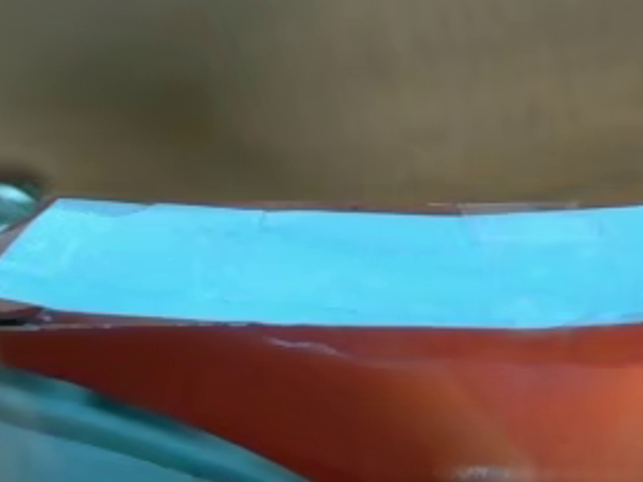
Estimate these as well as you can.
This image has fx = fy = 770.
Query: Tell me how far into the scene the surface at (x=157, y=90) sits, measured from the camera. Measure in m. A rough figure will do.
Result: 0.36
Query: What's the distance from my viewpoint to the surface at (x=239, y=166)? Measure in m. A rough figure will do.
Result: 0.36
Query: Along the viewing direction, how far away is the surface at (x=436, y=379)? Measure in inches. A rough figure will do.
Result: 2
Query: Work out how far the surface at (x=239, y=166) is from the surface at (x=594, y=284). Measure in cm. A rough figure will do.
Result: 30
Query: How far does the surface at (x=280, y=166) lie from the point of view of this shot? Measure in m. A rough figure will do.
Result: 0.36
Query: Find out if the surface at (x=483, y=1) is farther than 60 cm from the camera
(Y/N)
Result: N.
